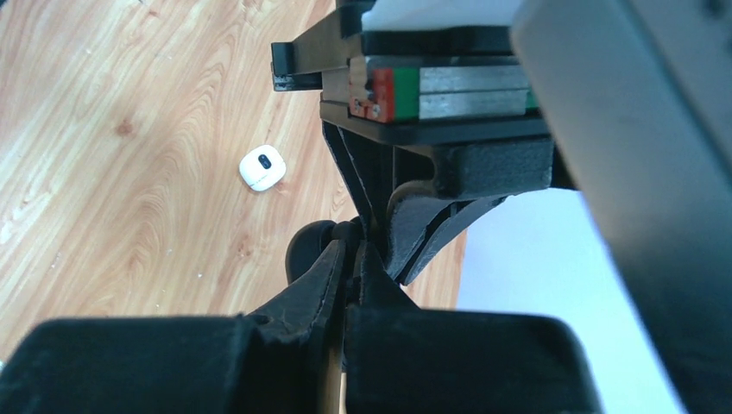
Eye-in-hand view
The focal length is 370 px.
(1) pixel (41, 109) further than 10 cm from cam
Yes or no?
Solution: Yes.
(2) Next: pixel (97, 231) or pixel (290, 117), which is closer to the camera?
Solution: Pixel (97, 231).
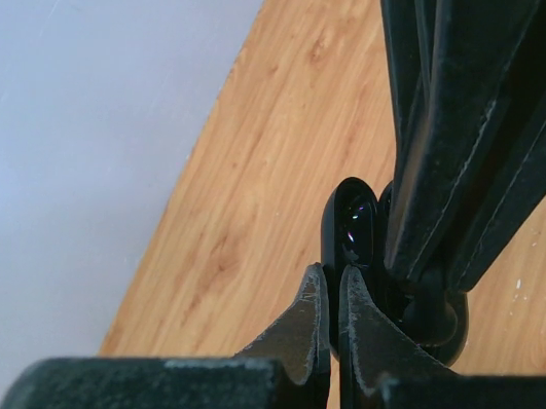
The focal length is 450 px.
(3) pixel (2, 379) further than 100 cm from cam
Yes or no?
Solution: No.
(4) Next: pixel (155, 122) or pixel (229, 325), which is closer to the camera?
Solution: Pixel (229, 325).
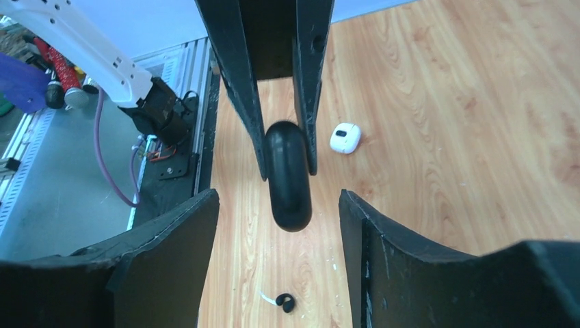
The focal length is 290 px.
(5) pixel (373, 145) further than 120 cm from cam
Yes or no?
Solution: No.
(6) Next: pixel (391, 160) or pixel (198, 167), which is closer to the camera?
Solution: Pixel (391, 160).
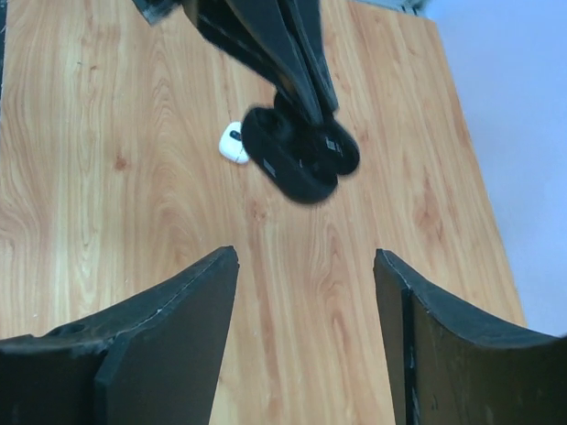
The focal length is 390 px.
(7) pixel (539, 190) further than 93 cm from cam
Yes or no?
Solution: No.
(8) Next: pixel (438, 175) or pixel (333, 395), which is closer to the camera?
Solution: Pixel (333, 395).
